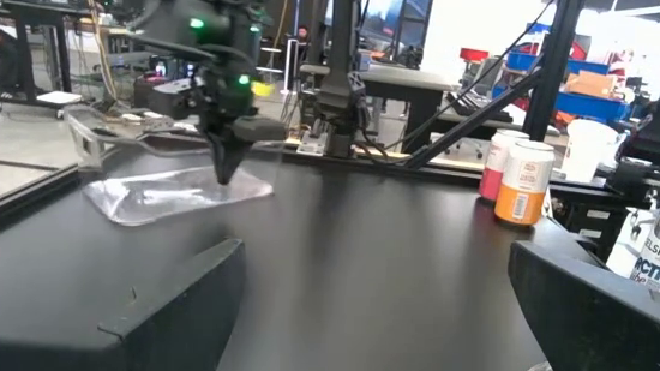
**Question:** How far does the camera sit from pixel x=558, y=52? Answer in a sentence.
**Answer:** Pixel x=558, y=52 is at a depth of 64.5 cm.

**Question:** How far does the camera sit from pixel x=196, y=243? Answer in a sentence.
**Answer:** Pixel x=196, y=243 is at a depth of 46.1 cm.

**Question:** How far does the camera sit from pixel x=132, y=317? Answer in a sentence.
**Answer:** Pixel x=132, y=317 is at a depth of 6.3 cm.

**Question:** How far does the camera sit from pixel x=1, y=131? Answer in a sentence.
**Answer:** Pixel x=1, y=131 is at a depth of 361.3 cm.

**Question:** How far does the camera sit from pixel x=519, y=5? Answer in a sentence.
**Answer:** Pixel x=519, y=5 is at a depth of 310.2 cm.

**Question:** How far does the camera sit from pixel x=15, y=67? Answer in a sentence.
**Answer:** Pixel x=15, y=67 is at a depth of 374.1 cm.

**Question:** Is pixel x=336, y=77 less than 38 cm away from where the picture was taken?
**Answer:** No

